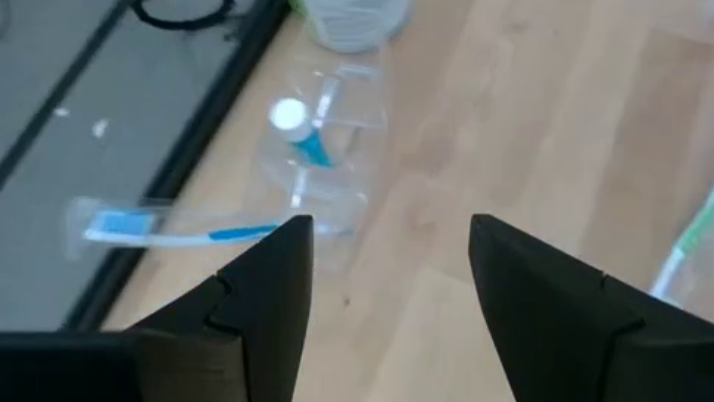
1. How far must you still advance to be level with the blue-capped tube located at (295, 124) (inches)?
7.5 inches
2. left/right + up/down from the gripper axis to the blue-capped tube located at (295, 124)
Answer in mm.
left 43 millimetres; down 34 millimetres
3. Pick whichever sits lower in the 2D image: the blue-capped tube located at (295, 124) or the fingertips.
the fingertips
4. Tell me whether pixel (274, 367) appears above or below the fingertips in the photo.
below
